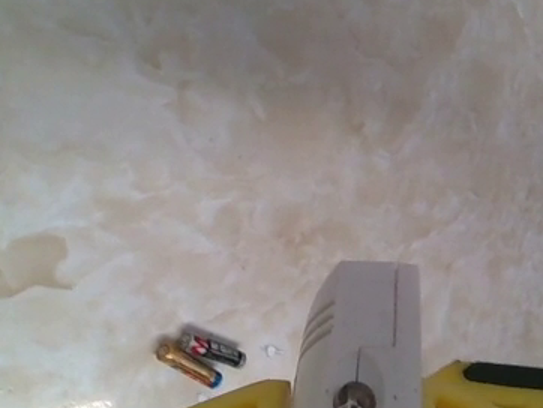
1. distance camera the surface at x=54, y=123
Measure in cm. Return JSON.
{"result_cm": 26.4}
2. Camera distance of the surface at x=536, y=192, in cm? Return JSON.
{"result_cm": 57.5}
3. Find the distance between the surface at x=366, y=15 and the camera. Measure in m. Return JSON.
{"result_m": 0.380}
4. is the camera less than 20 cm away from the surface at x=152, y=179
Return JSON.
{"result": false}
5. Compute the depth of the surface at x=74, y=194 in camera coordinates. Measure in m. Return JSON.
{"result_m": 0.274}
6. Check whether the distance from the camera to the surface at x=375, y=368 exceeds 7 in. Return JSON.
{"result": false}
